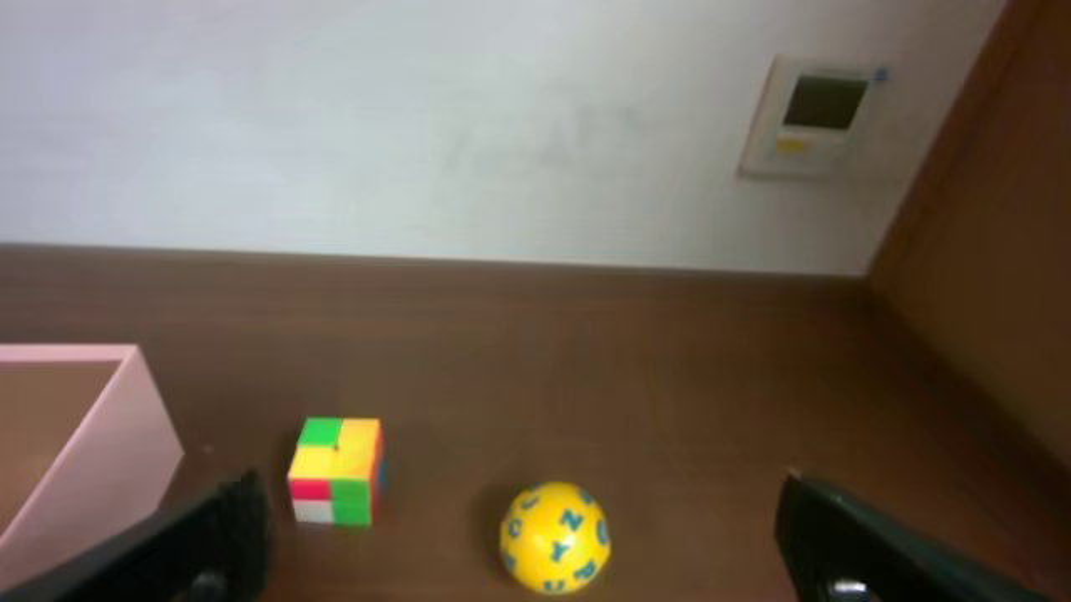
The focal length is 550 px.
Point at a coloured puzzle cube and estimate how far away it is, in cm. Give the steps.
Pixel: (337, 469)
Edges: (335, 418), (335, 524)
Size in pixels = 524 − 418 = 106 px
Real size ≈ 6.9 cm
Depth = focal length × real size / size in pixels = 550 × 6.9 / 106 = 35.8 cm
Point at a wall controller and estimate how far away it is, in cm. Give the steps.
Pixel: (809, 122)
Edges: (795, 175), (832, 64)
Size in pixels = √((832 − 795)² + (175 − 64)²) = 117 px
Real size ≈ 11.9 cm
Depth = focal length × real size / size in pixels = 550 × 11.9 / 117 = 55.9 cm
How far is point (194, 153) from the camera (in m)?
0.56
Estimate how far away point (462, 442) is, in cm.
43.1
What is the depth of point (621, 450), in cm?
44.0
